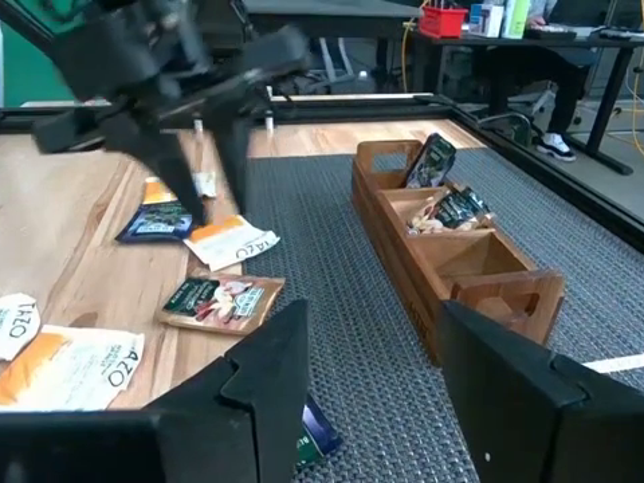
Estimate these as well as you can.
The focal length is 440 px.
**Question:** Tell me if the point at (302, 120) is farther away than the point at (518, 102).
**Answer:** No.

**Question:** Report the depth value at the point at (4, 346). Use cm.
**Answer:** 28.2 centimeters.

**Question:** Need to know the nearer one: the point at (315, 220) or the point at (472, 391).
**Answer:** The point at (472, 391).

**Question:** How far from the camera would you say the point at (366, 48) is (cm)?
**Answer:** 338.4 centimeters.

